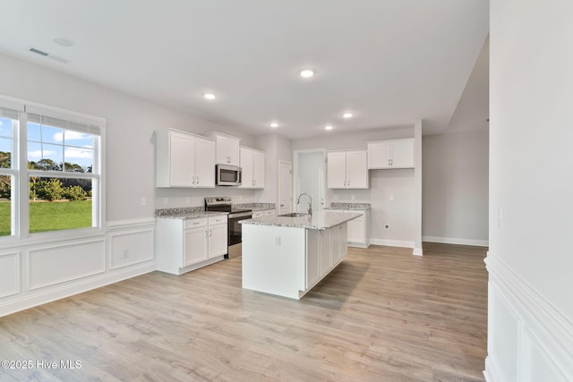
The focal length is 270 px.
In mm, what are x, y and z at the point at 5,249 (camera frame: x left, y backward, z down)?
(2934, -2797, 608)

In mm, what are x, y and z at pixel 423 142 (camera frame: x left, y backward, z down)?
(-3506, -6824, -1233)

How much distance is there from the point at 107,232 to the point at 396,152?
548 cm

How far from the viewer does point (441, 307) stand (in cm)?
297

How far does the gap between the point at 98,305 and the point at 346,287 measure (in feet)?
9.66

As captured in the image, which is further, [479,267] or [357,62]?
[479,267]

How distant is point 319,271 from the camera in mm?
3459

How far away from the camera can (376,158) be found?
236 inches

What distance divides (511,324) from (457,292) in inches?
90.3

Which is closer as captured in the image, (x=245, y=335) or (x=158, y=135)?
(x=245, y=335)

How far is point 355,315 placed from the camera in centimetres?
277

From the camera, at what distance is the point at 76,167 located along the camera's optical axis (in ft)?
11.3

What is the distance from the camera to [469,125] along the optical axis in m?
5.98

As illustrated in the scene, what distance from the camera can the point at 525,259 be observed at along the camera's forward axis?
124 centimetres

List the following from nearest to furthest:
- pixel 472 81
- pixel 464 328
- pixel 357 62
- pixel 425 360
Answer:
pixel 425 360 < pixel 464 328 < pixel 357 62 < pixel 472 81

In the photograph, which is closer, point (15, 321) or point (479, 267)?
point (15, 321)

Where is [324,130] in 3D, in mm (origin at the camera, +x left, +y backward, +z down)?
(-881, -6191, -1409)

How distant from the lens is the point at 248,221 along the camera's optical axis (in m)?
3.45

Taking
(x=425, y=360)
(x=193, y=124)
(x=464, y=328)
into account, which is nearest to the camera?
(x=425, y=360)

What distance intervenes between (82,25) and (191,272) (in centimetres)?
336

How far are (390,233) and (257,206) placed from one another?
3270 mm

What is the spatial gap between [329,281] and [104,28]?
3.78 metres

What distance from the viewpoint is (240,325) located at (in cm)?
256
